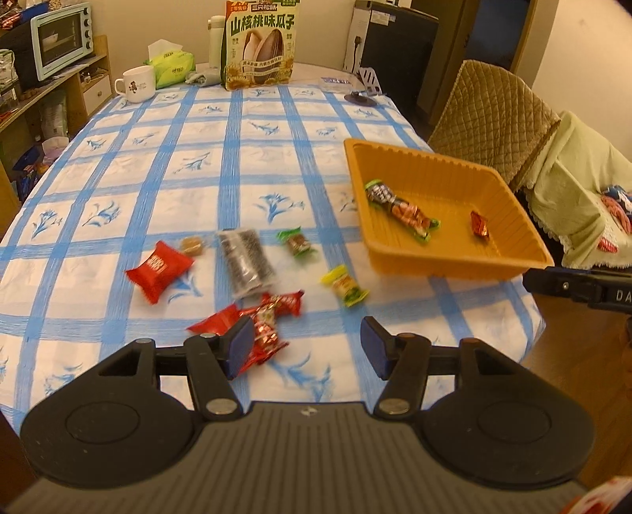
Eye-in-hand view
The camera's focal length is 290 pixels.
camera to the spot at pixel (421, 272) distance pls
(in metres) Estimated at 0.320 metres.
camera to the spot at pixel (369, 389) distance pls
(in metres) Estimated at 0.237 metres.
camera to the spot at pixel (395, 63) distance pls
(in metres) Estimated at 0.995 metres.
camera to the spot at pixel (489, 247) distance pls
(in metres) Estimated at 0.385 metres.
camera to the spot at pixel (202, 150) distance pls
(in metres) Estimated at 0.454 metres.
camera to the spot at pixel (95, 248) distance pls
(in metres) Estimated at 0.294 metres.
